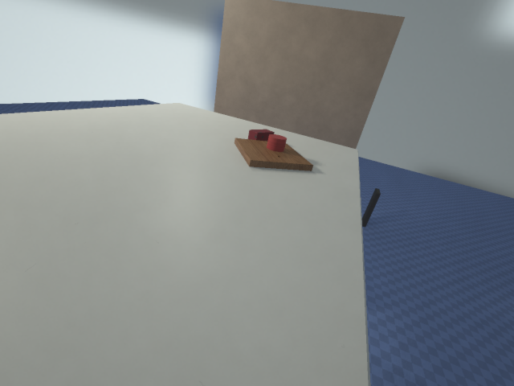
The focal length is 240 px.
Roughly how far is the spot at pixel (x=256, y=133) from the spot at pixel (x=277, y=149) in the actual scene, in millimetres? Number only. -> 75
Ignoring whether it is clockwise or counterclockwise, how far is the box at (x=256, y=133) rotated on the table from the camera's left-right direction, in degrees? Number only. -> 45
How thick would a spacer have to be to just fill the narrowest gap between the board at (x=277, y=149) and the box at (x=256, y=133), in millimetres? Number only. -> 7
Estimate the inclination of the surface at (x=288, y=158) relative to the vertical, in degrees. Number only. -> 90
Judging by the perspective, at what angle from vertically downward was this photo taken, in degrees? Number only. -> 64
